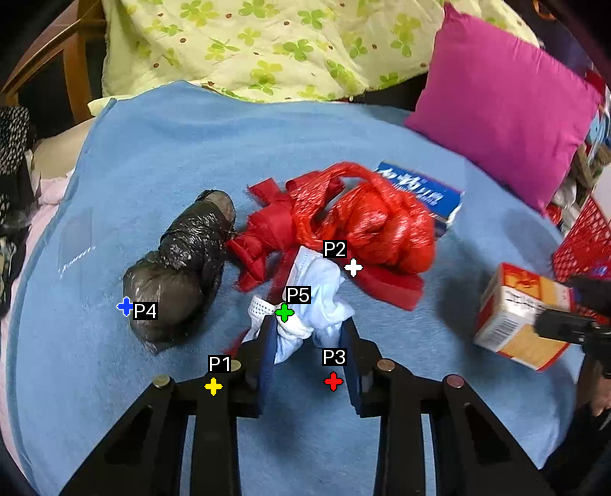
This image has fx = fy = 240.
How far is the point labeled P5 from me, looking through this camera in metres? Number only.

0.116

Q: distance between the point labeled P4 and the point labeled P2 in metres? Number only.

0.153

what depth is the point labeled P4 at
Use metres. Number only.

0.107

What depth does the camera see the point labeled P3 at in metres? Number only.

0.127

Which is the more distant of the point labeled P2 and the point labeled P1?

point labeled P2

